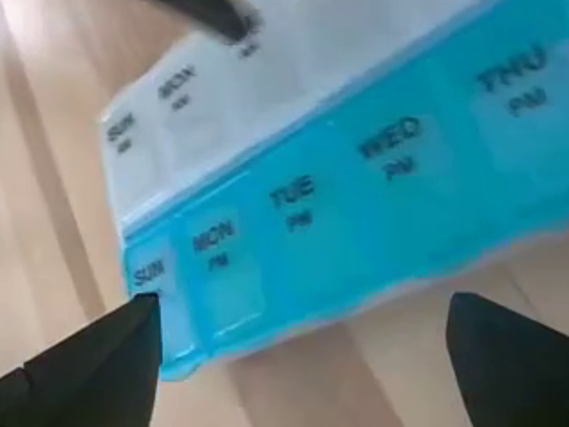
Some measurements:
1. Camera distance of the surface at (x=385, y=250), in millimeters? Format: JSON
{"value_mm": 122}
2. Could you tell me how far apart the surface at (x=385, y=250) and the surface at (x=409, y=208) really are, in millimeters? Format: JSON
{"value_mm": 10}
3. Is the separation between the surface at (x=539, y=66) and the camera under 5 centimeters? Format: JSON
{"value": false}
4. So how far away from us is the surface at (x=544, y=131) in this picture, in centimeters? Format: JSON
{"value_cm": 10.8}
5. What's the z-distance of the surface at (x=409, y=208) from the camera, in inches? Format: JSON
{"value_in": 4.7}
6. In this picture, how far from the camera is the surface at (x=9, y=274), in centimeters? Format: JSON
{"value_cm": 27.5}
